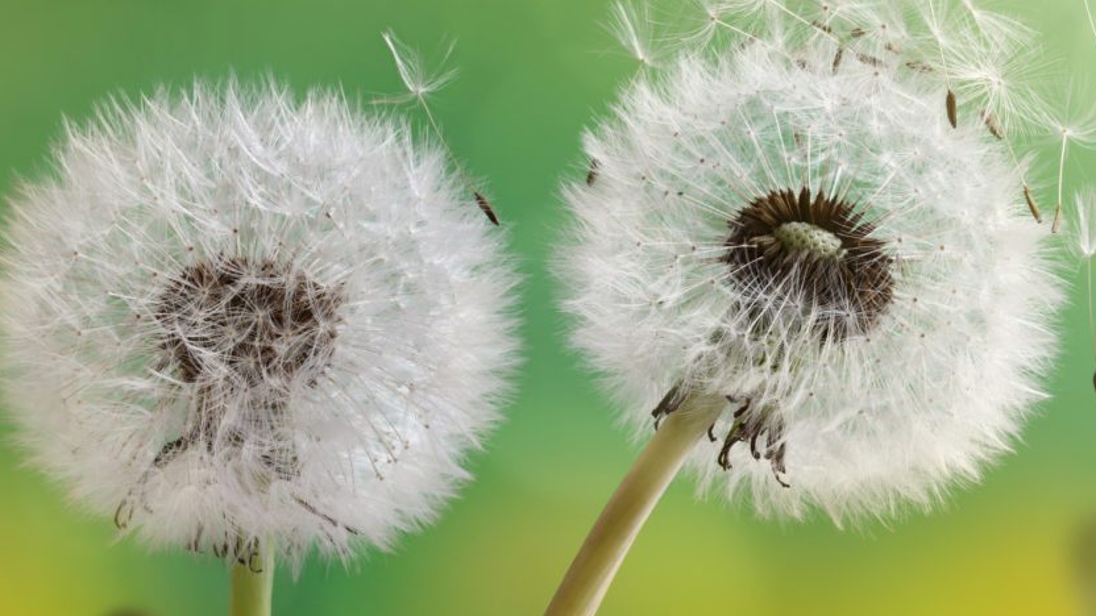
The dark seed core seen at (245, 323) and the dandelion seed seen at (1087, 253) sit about 7.0 cm from each other.
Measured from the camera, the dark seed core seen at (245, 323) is 10.2 cm away.
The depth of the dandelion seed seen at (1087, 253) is 11.7 cm.
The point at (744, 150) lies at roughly 10.6 cm from the camera.
